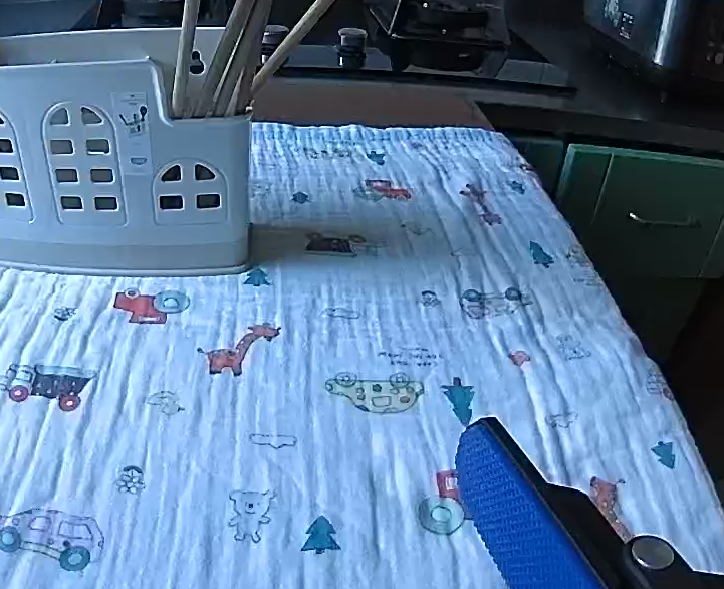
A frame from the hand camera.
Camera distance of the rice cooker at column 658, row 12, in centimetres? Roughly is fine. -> 82 centimetres
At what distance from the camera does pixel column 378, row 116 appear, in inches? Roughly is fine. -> 24 inches
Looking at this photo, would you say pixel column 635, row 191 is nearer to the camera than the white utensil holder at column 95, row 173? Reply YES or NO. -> NO
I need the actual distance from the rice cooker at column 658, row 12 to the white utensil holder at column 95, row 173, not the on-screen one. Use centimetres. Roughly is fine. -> 87 centimetres
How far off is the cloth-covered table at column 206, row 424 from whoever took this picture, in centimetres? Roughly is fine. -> 29 centimetres
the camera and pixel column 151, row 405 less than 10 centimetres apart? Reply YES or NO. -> NO
